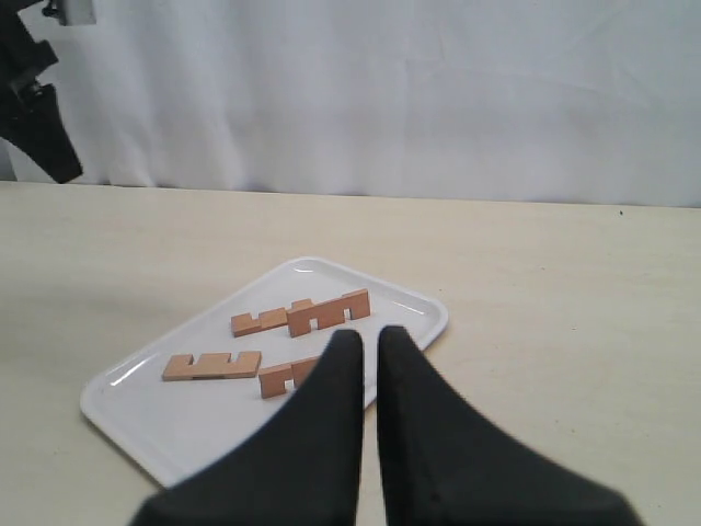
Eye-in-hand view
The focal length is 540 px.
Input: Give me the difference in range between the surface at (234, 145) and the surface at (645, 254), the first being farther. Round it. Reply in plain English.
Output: 20cm behind.
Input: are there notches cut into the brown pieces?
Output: yes, the brown pieces have notches cut into them.
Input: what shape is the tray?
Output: a rectangle with rounded corners
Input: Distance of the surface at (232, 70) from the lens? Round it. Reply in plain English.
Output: The camera is 70cm from the surface at (232, 70).
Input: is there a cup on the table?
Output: no, there's no cup on the table.
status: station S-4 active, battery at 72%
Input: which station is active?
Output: the active station is S-4.
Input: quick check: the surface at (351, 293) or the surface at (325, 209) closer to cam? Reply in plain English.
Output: The surface at (351, 293) is nearer the lens.
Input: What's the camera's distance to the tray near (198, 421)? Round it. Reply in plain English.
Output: About 38cm from the camera.
